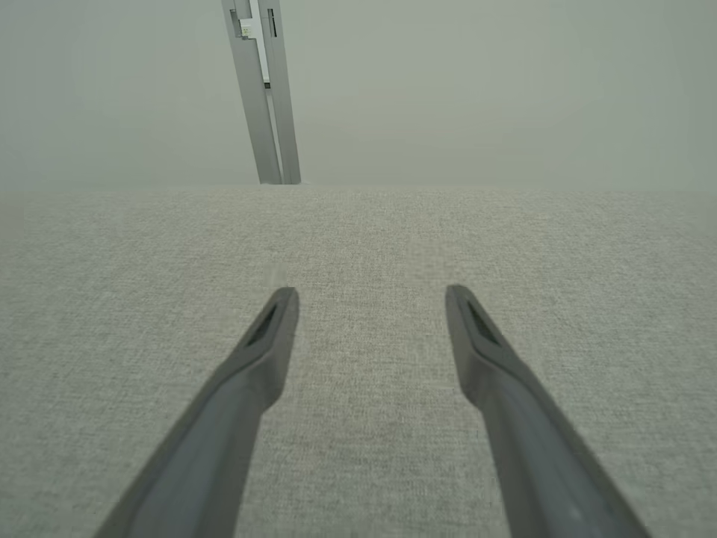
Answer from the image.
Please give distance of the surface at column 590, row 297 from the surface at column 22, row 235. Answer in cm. 38.6 cm
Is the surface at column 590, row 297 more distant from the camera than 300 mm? No
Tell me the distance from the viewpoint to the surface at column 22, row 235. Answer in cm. 27.0 cm
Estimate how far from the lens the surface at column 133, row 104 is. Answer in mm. 599 mm
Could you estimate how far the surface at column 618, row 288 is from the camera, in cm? 20.5 cm
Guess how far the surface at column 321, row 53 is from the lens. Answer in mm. 537 mm
